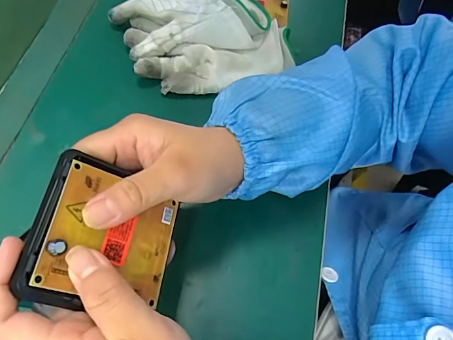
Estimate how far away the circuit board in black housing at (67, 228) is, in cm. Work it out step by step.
Endpoints: (118, 167), (75, 311)
Real span ≈ 8.5 cm
Apparent span = √((118 − 75)² + (311 − 167)²) = 150 px
Focal length ≈ 380 px
Depth = focal length × real span / apparent span = 380 × 8.5 / 150 = 21.5 cm
